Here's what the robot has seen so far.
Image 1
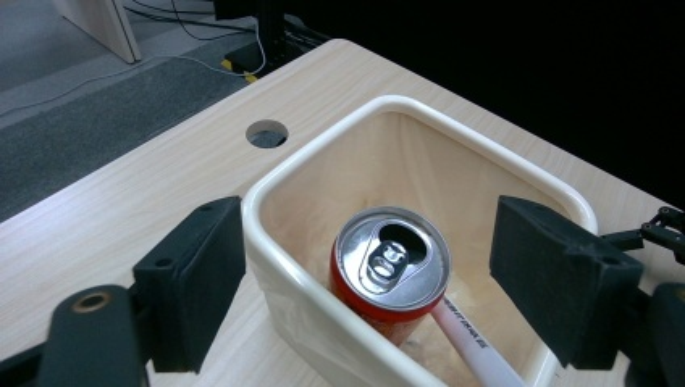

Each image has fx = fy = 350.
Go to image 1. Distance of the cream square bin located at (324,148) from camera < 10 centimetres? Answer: no
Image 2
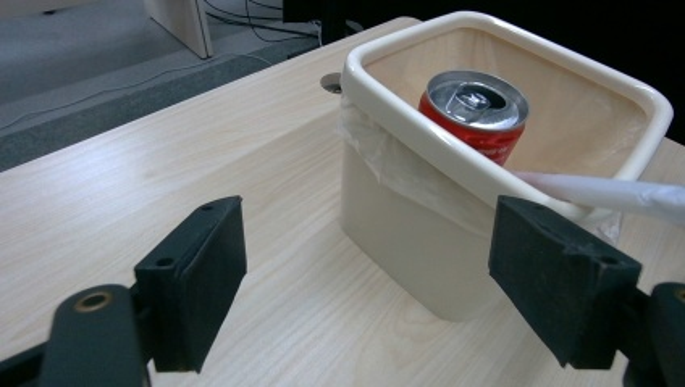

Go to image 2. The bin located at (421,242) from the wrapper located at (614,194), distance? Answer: From the bin located at (421,242) to the wrapper located at (614,194) it is 11.4 centimetres.
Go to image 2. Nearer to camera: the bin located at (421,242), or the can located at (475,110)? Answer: Between the bin located at (421,242) and the can located at (475,110), the one that comes first in depth is the can.
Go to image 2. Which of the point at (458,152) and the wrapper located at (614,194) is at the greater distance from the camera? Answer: Of the point at (458,152) and the wrapper located at (614,194), the one farther from the camera is the point at (458,152).
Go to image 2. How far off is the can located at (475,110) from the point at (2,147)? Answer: The point at (2,147) and the can located at (475,110) are 161.5 centimetres apart.
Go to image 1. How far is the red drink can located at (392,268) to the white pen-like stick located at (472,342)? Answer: The distance from the red drink can located at (392,268) to the white pen-like stick located at (472,342) is 5.0 centimetres.
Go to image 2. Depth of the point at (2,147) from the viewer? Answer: The point at (2,147) lies at roughly 120.4 centimetres from the camera.
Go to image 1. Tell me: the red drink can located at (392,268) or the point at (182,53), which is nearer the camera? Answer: Comparing how far the red drink can located at (392,268) and the point at (182,53) are from the camera, the nearer is the red drink can located at (392,268).
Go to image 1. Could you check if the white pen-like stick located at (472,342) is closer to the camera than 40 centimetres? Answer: yes
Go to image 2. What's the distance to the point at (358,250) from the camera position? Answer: The point at (358,250) is at a depth of 29.7 centimetres.
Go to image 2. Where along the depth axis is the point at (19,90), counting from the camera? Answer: The point at (19,90) sits 140.1 centimetres from the camera.
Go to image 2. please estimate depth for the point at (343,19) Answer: From the lens, the point at (343,19) is about 157.6 centimetres away.
